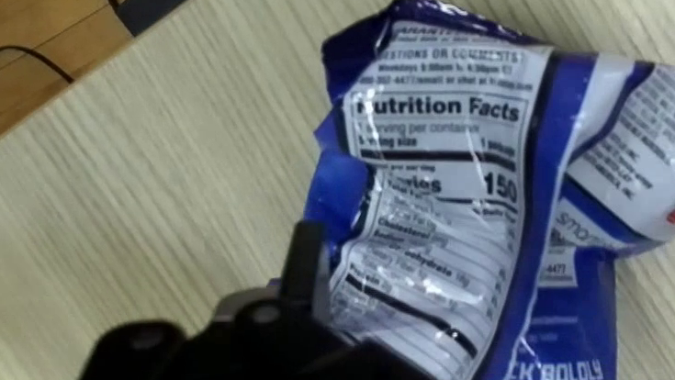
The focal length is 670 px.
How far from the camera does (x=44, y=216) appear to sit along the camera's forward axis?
9.72 inches

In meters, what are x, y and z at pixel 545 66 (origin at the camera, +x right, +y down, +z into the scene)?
(0.047, -0.028, 0.148)

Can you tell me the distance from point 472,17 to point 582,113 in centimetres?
4.7

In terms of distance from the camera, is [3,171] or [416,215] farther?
[3,171]

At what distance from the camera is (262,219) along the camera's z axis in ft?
0.755

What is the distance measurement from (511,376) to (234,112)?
0.120m

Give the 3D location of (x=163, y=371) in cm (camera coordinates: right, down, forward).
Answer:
(-2.5, 2.6, 10.1)

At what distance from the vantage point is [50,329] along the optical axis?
0.839 feet

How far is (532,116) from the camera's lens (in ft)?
0.485

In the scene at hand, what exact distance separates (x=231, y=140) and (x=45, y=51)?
92.6cm

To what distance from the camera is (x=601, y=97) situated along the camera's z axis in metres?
0.143

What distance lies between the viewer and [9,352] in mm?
261

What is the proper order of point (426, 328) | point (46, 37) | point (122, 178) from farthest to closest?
point (46, 37)
point (122, 178)
point (426, 328)

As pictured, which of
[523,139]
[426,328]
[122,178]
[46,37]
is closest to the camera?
[523,139]

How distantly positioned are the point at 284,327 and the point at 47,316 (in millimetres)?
177

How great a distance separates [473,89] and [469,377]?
0.233 ft

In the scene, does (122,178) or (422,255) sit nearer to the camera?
(422,255)

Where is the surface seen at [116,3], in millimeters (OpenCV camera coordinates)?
(-322, -274, 996)

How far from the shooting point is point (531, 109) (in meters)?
0.148

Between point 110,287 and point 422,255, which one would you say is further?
point 110,287

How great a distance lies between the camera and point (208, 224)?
0.770ft

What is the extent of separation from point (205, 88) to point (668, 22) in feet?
0.481

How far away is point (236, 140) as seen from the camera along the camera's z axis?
0.227m
